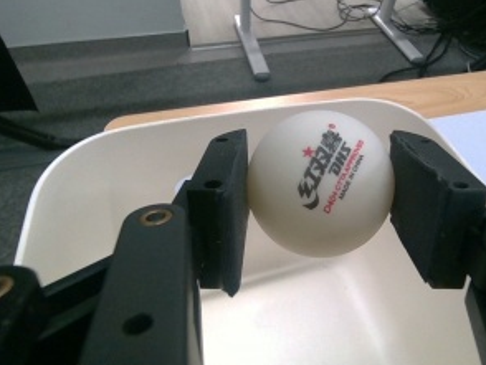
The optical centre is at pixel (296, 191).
Question: Could you estimate the x, y, z coordinates of the white ping-pong ball relative to the camera? I'd like them in inches, and the axes are x right, y up, z forward.
Answer: (0.3, 0.1, 3.9)

